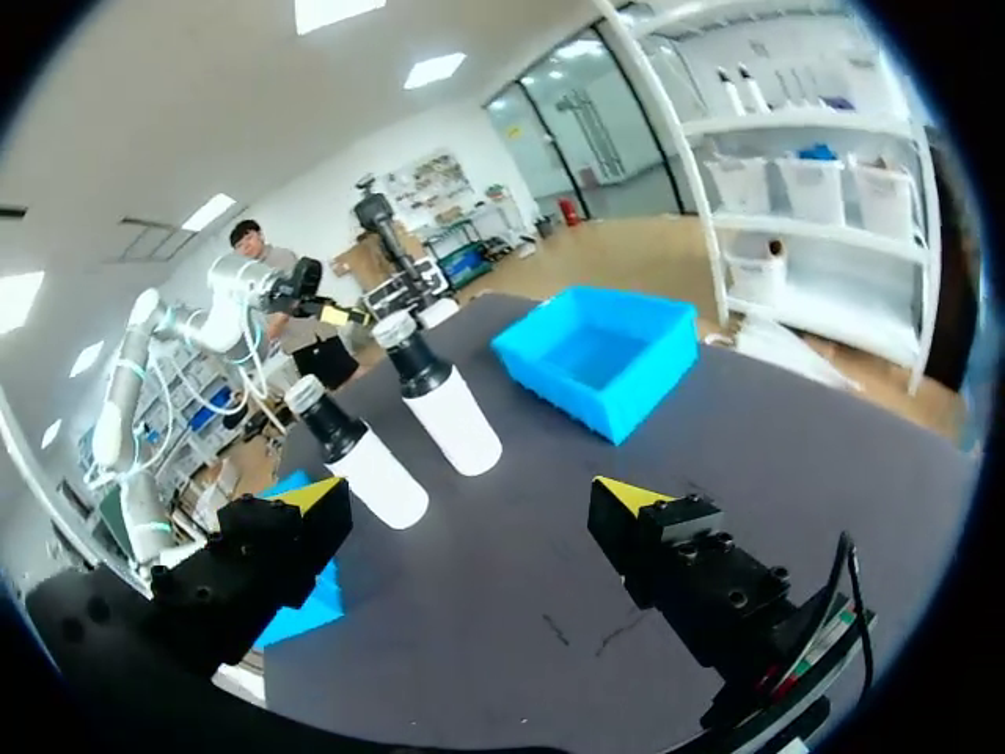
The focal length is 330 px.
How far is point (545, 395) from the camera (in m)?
0.41
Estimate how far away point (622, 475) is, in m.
0.28
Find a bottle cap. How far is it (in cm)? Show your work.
Position in the image: (396, 329)
Opposite edges: (375, 340), (412, 319)
Size in the image = sqrt((412 - 375)^2 + (340 - 319)^2) = 43 px
True size ≈ 4.0 cm
Distance from the camera = focal length * true size / size in the image = 330 * 4.0 / 43 = 30.7 cm
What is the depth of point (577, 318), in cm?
50.8
